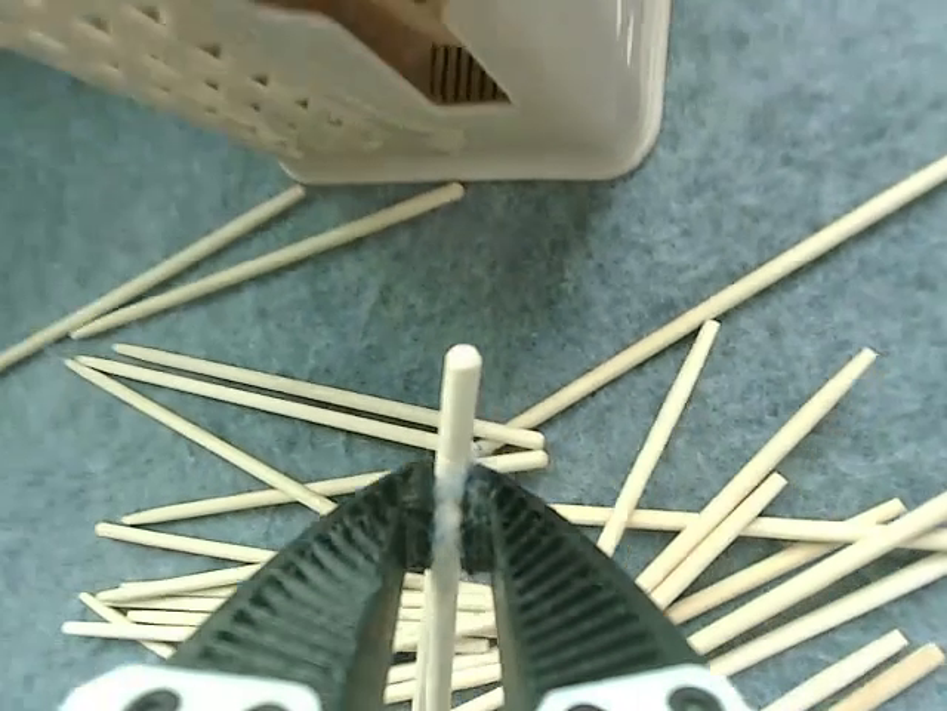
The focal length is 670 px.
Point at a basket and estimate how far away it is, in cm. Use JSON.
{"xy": [570, 89], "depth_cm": 15.8}
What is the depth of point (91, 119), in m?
0.30
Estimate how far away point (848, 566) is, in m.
0.18
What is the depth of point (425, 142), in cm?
20.4
